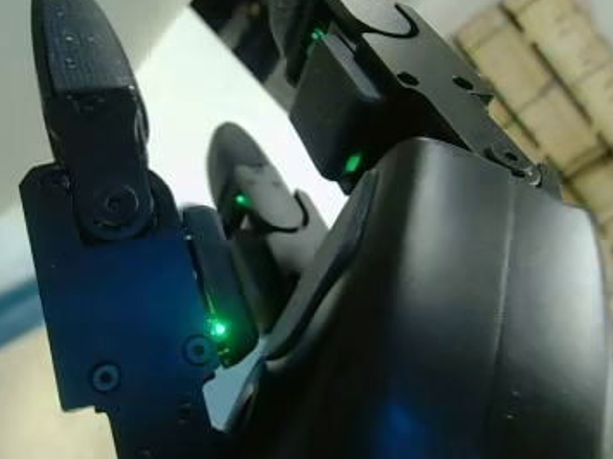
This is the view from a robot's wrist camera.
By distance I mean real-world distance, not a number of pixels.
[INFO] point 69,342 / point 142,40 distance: 0.173m.
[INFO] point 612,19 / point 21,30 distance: 3.411m.
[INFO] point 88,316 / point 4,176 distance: 0.204m.
